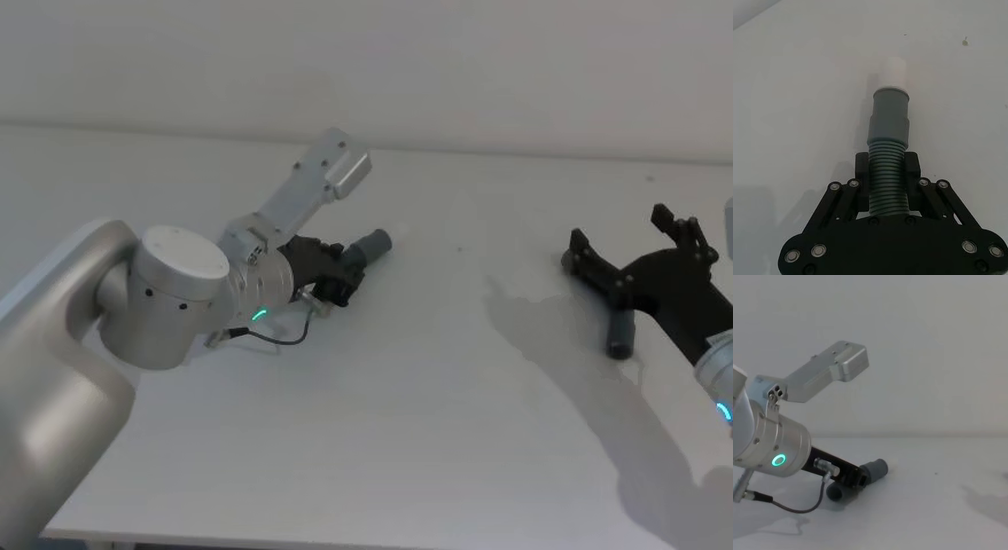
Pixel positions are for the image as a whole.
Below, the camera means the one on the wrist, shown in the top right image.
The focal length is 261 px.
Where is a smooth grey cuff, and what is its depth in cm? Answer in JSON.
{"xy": [890, 113], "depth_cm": 16.7}
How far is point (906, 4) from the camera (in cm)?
25.1
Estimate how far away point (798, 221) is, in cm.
17.1
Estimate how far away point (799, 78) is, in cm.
22.0
